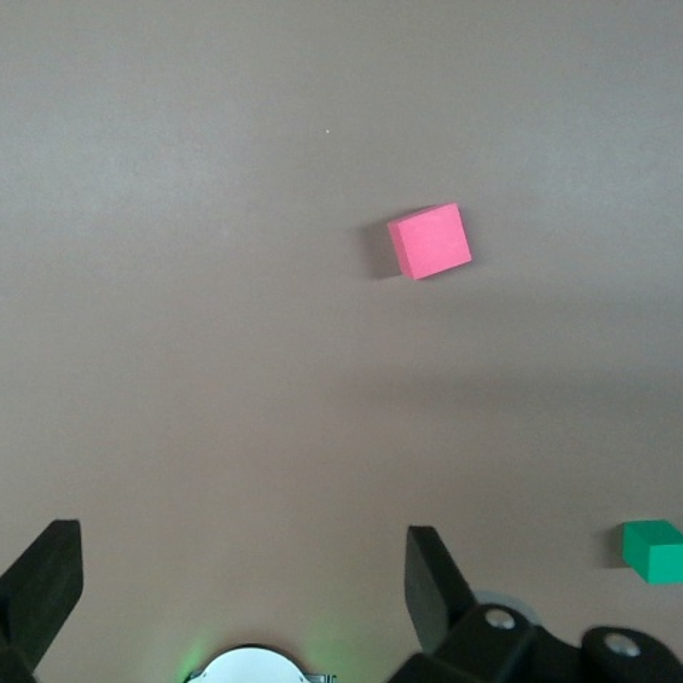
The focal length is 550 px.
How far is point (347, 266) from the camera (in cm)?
60.3
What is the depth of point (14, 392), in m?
0.65
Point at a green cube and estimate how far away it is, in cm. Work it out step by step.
Location: (659, 551)
Endpoints: (659, 521), (659, 584)
Span in pixels = 584 - 521 = 63 px
Real span ≈ 7.1 cm
Distance from the camera = focal length × real span / span in pixels = 550 × 7.1 / 63 = 62.0 cm
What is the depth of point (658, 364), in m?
0.62
